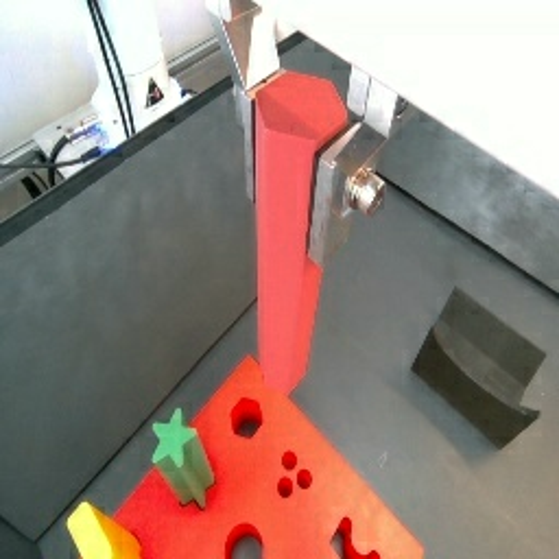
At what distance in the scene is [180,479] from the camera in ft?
0.936

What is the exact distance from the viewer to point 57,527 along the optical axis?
36.5 cm

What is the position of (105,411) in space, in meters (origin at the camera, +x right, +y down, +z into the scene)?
(-0.192, 0.112, 0.390)

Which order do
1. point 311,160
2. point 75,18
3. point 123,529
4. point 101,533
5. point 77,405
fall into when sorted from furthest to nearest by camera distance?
point 75,18 > point 77,405 > point 123,529 > point 101,533 > point 311,160

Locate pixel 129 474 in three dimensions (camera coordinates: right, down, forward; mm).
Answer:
(-164, 167, 390)

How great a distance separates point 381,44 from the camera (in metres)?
0.079

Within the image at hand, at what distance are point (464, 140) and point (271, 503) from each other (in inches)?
20.26

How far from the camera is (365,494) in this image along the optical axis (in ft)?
1.090

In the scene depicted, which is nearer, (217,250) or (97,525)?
(97,525)

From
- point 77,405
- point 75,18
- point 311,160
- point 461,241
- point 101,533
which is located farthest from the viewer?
point 75,18

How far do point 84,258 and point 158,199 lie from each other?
99 mm

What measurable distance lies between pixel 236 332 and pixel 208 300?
54mm

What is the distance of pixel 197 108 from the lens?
0.466 meters

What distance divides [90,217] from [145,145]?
11.3cm

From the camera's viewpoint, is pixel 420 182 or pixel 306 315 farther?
pixel 420 182

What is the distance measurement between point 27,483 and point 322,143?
406 mm

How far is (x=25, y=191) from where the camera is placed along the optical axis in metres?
0.772

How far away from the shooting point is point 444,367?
0.405 meters

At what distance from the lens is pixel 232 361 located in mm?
459

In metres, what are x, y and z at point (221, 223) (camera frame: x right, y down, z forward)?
(-0.070, -0.060, 0.468)

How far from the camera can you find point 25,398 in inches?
13.66

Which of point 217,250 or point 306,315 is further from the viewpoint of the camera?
point 217,250

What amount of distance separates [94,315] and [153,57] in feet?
1.112
